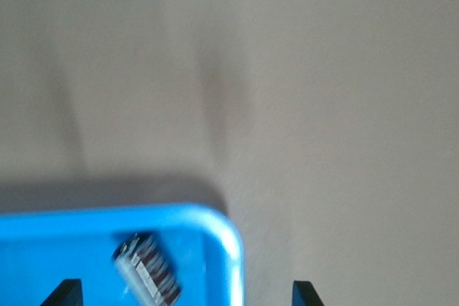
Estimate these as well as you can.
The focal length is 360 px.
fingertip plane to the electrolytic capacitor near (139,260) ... 3 in
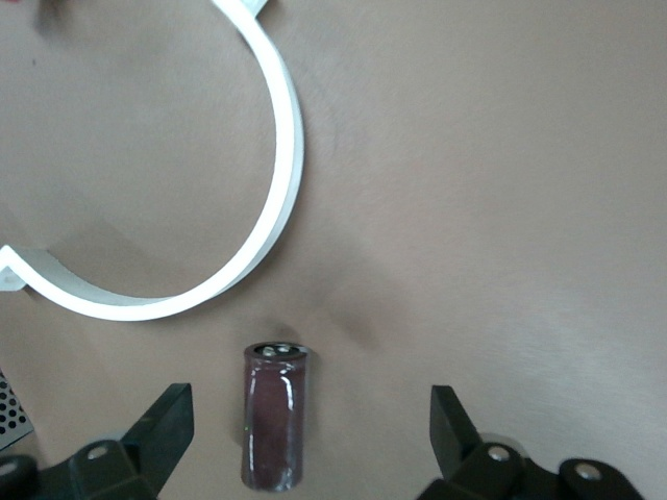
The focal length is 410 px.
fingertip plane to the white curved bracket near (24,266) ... 1 in
